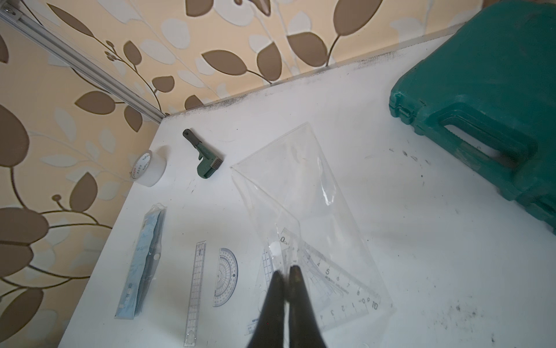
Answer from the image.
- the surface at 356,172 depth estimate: 32 cm.
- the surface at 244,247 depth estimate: 36 cm.
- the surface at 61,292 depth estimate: 55 cm.
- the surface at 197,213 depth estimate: 45 cm.
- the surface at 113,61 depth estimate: 57 cm.
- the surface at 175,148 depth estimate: 61 cm.
